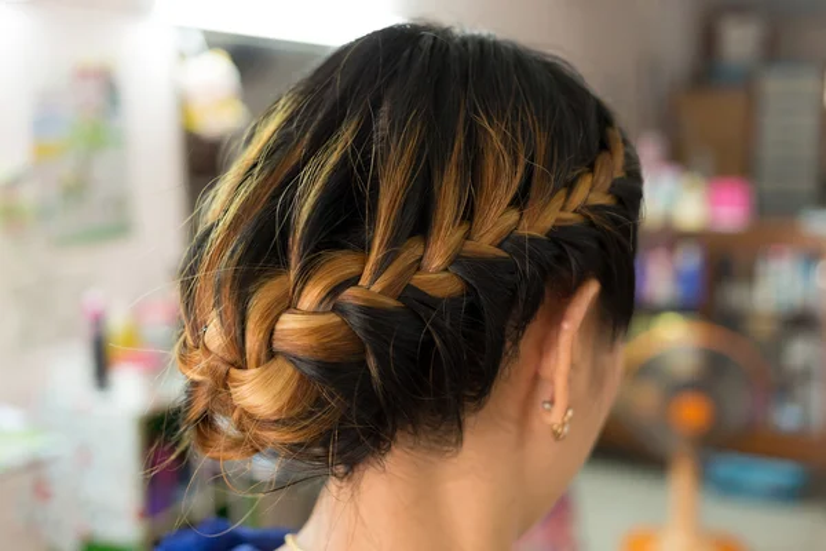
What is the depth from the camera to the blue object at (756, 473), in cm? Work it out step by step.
Edge pixels: (704, 469), (806, 483)
True span across the view ≈ 34.3 cm
Apparent span = √((806 - 704)² + (483 - 469)²) = 103 px
Focal length ≈ 790 px
Depth = focal length × true span / apparent span = 790 × 34.3 / 103 = 263.1 cm
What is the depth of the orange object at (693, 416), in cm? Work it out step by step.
Edge pixels: (690, 390), (690, 437)
True span across the view ≈ 12.5 cm
Apparent span = 437 - 390 = 47 px
Depth = focal length × true span / apparent span = 790 × 12.5 / 47 = 210.1 cm
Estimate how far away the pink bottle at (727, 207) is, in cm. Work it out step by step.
Edge pixels: (730, 175), (730, 231)
True span across the view ≈ 18.8 cm
Apparent span = 231 - 175 = 56 px
Depth = focal length × true span / apparent span = 790 × 18.8 / 56 = 265.2 cm
